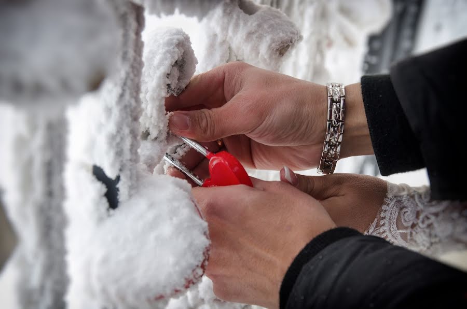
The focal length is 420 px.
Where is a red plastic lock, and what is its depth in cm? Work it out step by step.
Pixel: (225, 171)
Opposite edges: (209, 164), (252, 183)
Apparent span = sqrt((252 - 209)^2 + (183 - 164)^2) = 47 px
True span ≈ 3.0 cm
Depth = focal length * true span / apparent span = 420 * 3.0 / 47 = 26.8 cm
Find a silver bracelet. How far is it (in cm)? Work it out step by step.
Pixel: (333, 128)
Opposite edges: (328, 172), (338, 83)
Apparent span = sqrt((338 - 328)^2 + (172 - 83)^2) = 90 px
True span ≈ 6.6 cm
Depth = focal length * true span / apparent span = 420 * 6.6 / 90 = 30.8 cm
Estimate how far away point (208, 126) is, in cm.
27.8
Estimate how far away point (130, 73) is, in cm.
19.1
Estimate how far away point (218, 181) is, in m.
0.27
